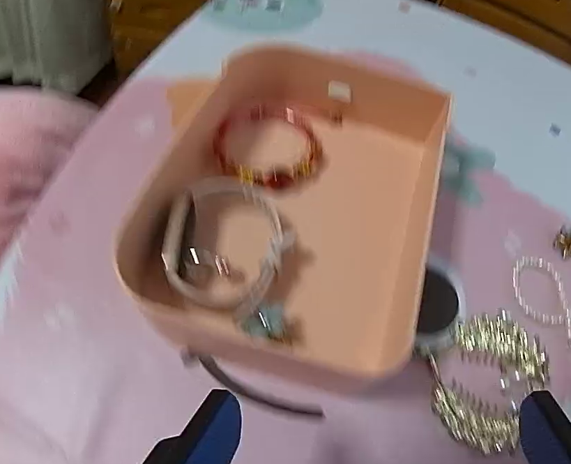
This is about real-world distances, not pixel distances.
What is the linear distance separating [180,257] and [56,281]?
0.257 feet

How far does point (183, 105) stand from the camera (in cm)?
28.0

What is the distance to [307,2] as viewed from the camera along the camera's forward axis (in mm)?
373

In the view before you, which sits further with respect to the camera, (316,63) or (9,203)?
(9,203)

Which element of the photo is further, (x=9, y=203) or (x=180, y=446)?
(x=9, y=203)

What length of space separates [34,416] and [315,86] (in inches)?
9.55

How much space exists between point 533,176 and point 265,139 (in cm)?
19.0

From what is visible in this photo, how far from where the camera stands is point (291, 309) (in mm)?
205

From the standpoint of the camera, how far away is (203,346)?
17.7cm

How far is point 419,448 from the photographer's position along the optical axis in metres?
0.171

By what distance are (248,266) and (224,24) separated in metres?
0.236

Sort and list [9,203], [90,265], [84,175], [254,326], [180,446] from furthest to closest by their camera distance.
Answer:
[9,203]
[84,175]
[90,265]
[254,326]
[180,446]

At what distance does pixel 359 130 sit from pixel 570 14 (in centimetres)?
70.8

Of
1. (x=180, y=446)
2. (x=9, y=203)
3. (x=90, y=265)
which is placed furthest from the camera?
(x=9, y=203)

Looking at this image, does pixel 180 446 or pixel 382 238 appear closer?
pixel 180 446

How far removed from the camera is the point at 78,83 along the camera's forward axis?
115.9 centimetres

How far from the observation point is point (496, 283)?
0.221m

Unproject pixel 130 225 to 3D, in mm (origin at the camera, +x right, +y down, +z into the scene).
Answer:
(-67, -4, 176)

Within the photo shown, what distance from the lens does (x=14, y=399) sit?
0.172 metres

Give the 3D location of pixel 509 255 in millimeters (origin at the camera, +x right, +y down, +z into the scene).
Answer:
(134, 12, 233)

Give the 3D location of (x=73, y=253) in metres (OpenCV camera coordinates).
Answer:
(-0.118, 0.008, 0.216)

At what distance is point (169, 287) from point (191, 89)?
15.4cm

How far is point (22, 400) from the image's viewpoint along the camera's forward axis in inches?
6.79
